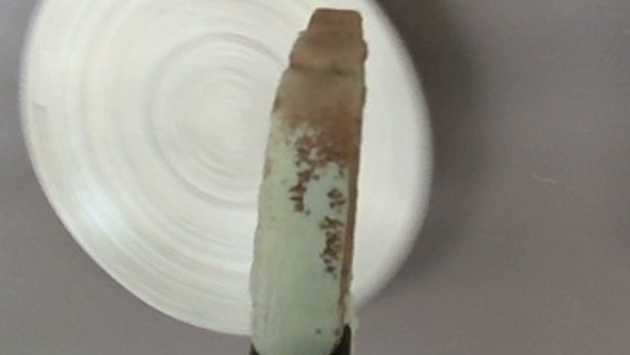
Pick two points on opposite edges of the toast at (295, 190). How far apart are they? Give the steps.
Physical size ≈ 1.7 cm
Edge pixels: (261, 188), (356, 195)
Size in pixels = √((356 - 261)² + (195 - 188)²) = 95 px
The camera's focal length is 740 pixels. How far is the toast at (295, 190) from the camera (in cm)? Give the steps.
Depth = focal length · physical size / size in pixels = 740 · 1.7 / 95 = 13.2 cm
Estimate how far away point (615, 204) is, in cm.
46.3
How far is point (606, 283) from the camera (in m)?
0.48
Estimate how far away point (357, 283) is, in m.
0.50
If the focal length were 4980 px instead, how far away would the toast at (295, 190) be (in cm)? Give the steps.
Depth = focal length · physical size / size in pixels = 4980 · 1.7 / 95 = 89.1 cm
